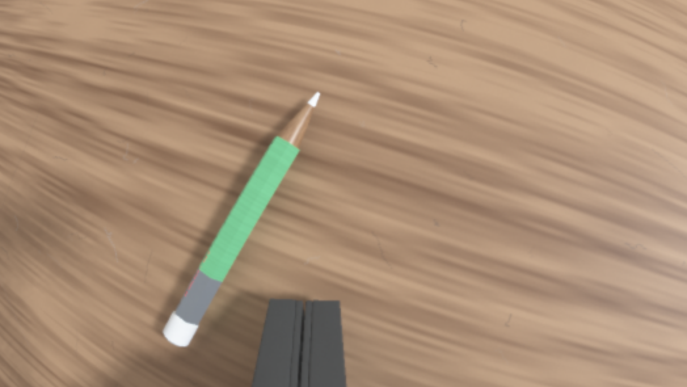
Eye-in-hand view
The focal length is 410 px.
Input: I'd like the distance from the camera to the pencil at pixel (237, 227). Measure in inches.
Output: Close to 5.2 inches.
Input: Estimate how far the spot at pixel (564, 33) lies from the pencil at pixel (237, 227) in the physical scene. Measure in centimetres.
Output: Somewhere around 14.2 centimetres.
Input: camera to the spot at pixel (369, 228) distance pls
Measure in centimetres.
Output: Maybe 13.5 centimetres.
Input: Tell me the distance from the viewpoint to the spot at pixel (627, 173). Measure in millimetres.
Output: Maybe 124 millimetres.
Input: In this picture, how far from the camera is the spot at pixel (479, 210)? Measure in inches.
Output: 5.1 inches or so.
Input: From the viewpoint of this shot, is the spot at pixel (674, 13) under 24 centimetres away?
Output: Yes
